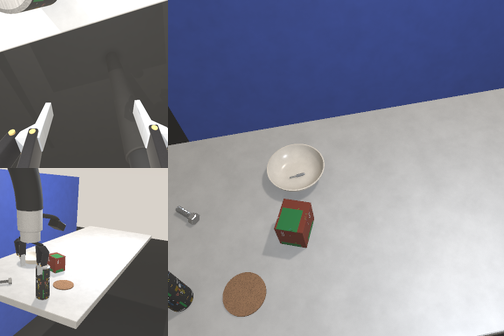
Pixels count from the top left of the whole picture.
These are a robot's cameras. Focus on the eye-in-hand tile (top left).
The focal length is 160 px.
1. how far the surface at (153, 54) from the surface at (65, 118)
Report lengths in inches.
35 inches.
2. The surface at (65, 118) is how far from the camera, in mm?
1397 millimeters.
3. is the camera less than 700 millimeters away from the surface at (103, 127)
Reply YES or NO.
NO.
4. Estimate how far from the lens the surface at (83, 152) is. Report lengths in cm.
161 centimeters.
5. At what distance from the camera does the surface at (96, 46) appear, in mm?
1059 millimeters.
